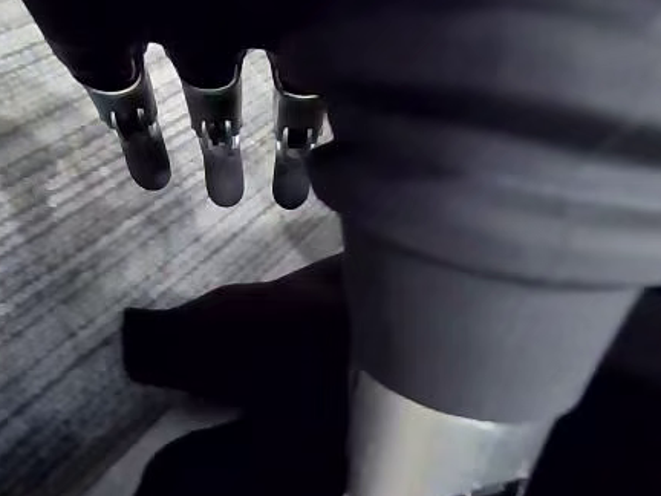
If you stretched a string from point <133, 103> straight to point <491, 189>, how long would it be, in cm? 11.3
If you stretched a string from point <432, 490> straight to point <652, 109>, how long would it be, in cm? 6.2
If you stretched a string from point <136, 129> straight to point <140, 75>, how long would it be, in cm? 2.1
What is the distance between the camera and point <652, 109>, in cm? 5.1
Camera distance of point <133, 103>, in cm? 13.2
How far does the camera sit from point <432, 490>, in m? 0.075
